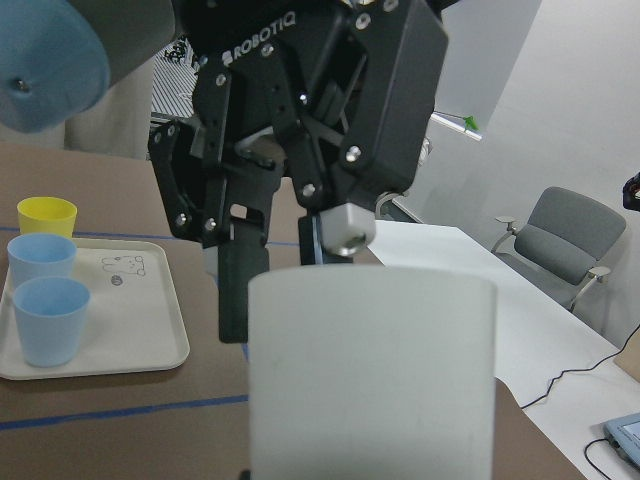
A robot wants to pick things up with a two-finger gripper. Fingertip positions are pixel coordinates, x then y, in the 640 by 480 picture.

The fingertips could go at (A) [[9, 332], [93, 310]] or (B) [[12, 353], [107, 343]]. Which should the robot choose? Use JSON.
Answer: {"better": "A", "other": "slips"}

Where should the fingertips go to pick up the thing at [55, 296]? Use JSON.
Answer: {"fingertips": [[4, 317], [95, 315]]}

